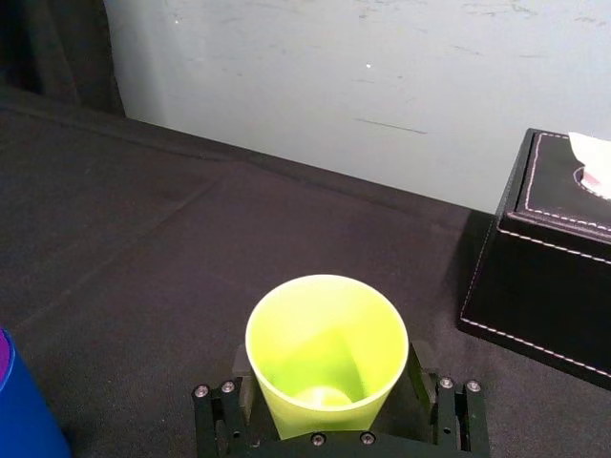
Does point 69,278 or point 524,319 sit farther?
point 69,278

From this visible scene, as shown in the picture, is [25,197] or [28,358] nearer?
[28,358]

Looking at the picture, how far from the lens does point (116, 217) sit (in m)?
0.343

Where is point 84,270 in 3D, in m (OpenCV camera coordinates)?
(-0.174, 0.027, 0.289)

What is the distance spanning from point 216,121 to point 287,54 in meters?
0.241

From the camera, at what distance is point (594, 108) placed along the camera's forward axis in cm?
47.2

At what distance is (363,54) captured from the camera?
57.7 cm

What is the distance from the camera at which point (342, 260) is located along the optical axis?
30.0 centimetres

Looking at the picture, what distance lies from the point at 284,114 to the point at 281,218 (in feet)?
1.390

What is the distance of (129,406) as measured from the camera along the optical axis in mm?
206

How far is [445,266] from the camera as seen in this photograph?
29.6 cm

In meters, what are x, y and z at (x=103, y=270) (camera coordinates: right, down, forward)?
(-0.159, 0.027, 0.289)

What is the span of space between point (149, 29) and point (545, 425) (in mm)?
886

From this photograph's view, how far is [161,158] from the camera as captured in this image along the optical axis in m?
0.429

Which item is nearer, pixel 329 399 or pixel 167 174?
pixel 329 399

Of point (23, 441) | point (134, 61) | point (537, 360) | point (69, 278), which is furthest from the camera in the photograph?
point (134, 61)

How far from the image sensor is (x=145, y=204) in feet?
1.177

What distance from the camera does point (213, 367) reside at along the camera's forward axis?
226mm

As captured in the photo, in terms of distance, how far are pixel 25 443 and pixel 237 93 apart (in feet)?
2.274

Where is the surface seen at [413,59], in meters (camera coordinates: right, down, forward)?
(0.153, -0.257, 0.546)

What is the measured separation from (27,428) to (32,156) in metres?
0.395

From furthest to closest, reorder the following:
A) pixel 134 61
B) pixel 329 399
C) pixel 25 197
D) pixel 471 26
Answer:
1. pixel 134 61
2. pixel 471 26
3. pixel 25 197
4. pixel 329 399

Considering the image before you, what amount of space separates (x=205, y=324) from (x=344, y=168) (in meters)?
0.515
